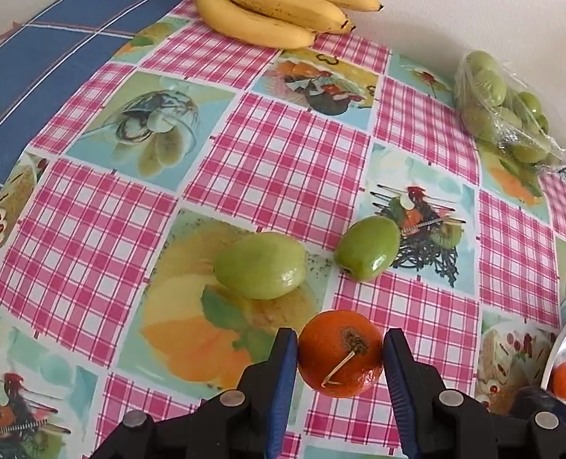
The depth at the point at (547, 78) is 12.3 in.
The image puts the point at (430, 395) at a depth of 2.9 in.
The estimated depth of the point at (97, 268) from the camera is 7.6 in.
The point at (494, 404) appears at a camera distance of 7.4 in.
